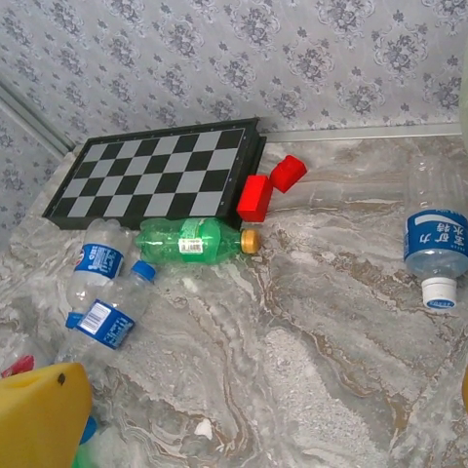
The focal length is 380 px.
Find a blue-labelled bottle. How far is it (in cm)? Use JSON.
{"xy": [439, 253], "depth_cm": 35.6}
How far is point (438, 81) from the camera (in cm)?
48.1
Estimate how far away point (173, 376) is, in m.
0.444
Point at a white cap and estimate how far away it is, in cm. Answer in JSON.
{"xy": [439, 292], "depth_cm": 35.0}
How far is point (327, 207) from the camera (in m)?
0.501
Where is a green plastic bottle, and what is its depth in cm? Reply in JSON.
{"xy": [194, 239], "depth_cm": 47.1}
